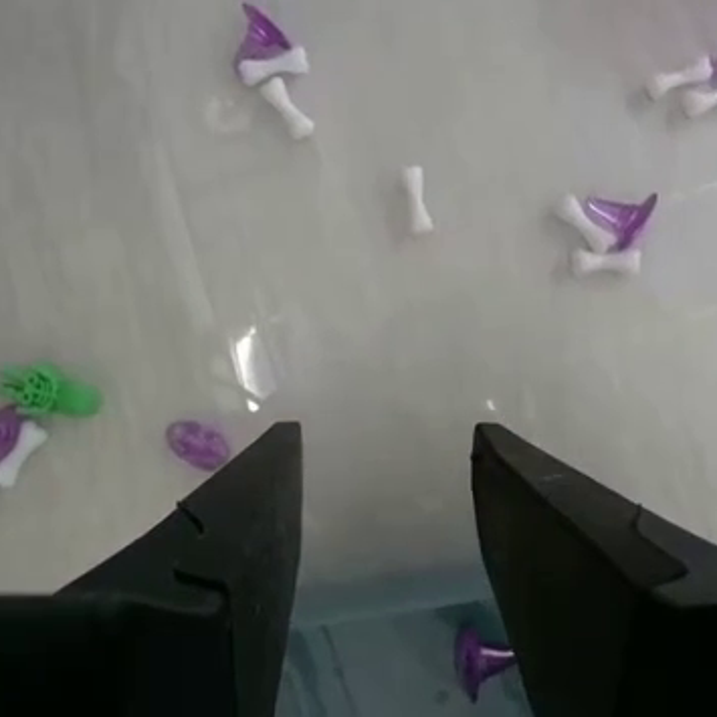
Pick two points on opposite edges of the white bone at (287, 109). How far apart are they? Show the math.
Actual size ~ 2.5 cm
Edges: (267, 81), (306, 135)
Size in the image = sqrt((306 - 267)**2 + (135 - 81)**2) = 67 px
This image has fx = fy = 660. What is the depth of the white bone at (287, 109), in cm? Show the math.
Depth = focal length * actual size / size in the image = 660 * 2.5 / 67 = 24.6 cm
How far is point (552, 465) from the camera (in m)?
0.091
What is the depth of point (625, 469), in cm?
23.5
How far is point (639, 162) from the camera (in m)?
0.242
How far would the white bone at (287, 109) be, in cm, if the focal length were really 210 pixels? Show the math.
Depth = focal length * actual size / size in the image = 210 * 2.5 / 67 = 7.8 cm
